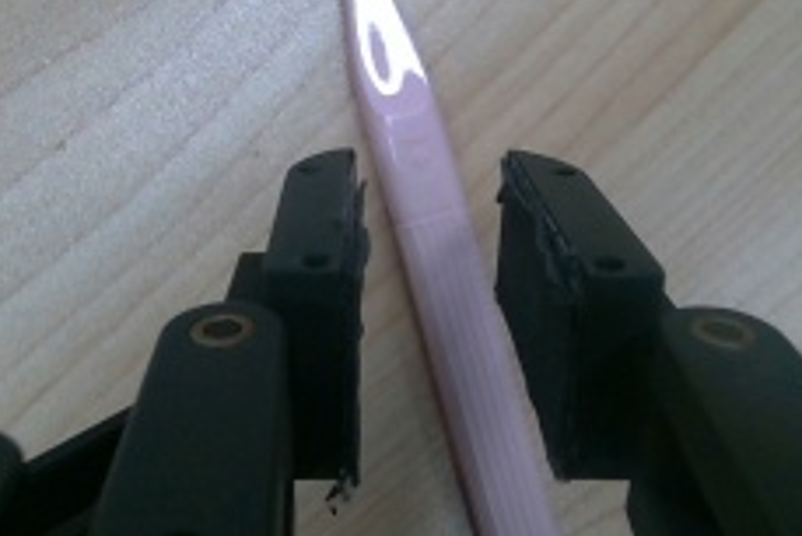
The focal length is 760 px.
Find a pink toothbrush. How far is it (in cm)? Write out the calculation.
Location: (411, 148)
Opposite edges: (398, 236), (466, 218)
Apparent size = √((466 - 398)² + (236 - 218)²) = 70 px
Real size ≈ 1.2 cm
Depth = focal length · real size / apparent size = 760 · 1.2 / 70 = 13.0 cm
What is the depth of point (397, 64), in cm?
13.1
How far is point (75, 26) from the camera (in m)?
0.124
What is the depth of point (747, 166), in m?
0.141
